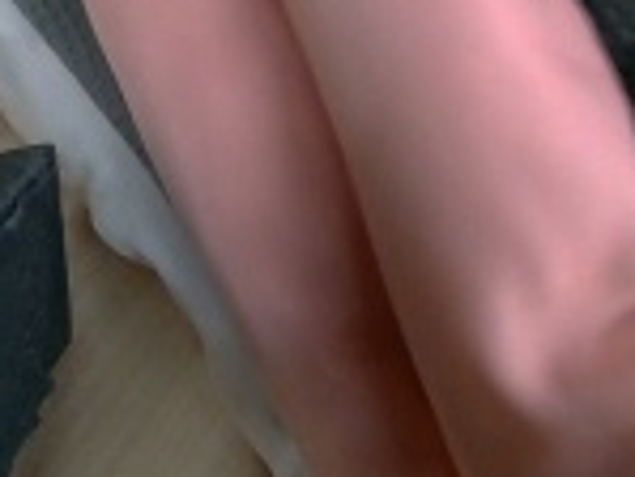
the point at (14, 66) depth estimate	0.090 metres.
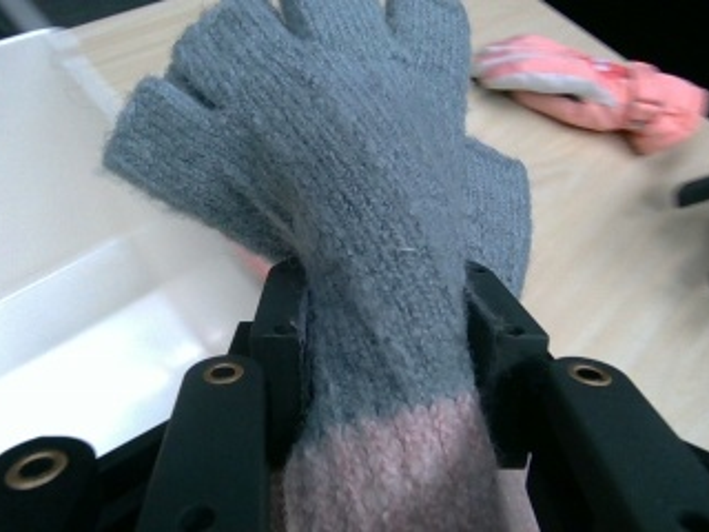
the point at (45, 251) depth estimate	0.273 metres.
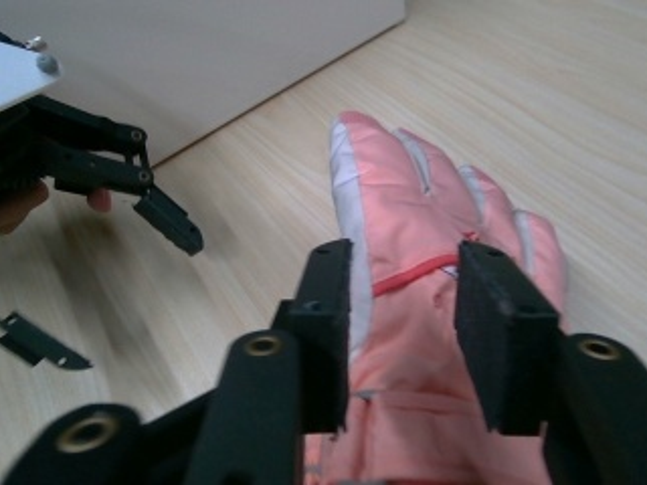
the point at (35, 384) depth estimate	0.254 metres.
